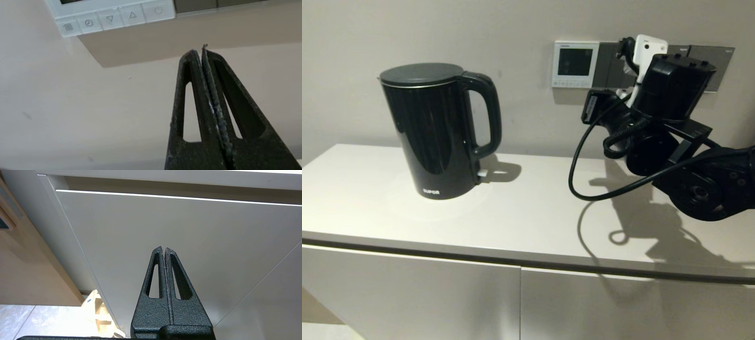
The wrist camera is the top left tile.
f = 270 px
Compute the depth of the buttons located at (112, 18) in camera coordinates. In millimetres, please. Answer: The buttons located at (112, 18) sits about 178 millimetres away.
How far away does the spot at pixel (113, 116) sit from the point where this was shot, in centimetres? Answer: About 26.1 centimetres from the camera.
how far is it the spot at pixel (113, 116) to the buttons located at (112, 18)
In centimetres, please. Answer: Looks like 11.2 centimetres.
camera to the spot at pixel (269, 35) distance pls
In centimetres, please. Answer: Maybe 19.8 centimetres.
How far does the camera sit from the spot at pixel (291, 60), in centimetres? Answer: Depth: 21.1 centimetres.
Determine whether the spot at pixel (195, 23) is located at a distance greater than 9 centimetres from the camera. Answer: yes
